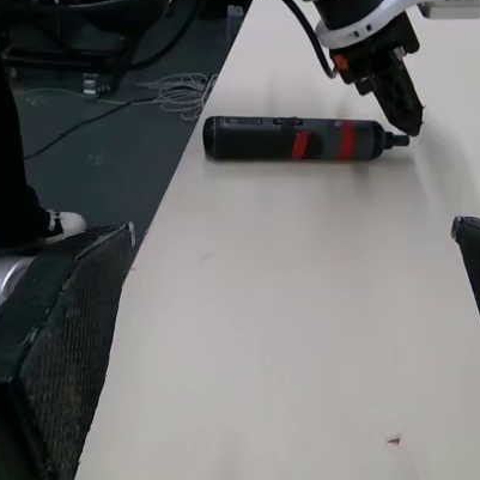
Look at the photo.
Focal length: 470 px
> If this shot were displayed mirrored, like a selfie preview, is the shoe at (64, 225) on the left or right of the electric screwdriver at (231, 138)?
Right
> If this photo were rotated 180 degrees, which side would the shoe at (64, 225) be on, right or left?
Right
> Were the photo printed and hung upside down on a wall, which of the shoe at (64, 225) or the electric screwdriver at (231, 138) would be seen nearer the ceiling?
The shoe
> Judging sizes from this photo as if everything were the same distance away, would you underestimate or overestimate the size of the shoe at (64, 225) relative to the electric screwdriver at (231, 138)?
Underestimate
> Scanning the photo from top to bottom, which of the electric screwdriver at (231, 138) or the shoe at (64, 225) would you reach first?
The electric screwdriver
